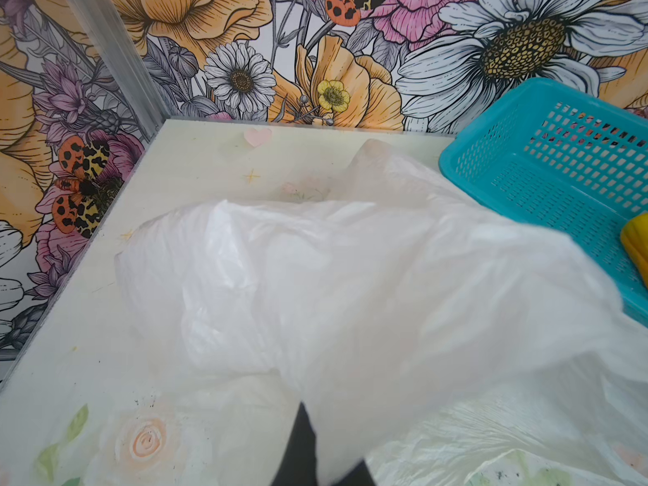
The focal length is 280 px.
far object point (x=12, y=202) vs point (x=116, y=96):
point (x=116, y=96)
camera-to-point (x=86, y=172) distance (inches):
17.3
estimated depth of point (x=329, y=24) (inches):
15.9
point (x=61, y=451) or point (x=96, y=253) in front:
point (x=61, y=451)
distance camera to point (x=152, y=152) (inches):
19.3
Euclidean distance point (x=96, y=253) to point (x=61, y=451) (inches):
8.7
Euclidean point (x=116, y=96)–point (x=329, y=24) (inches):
15.1
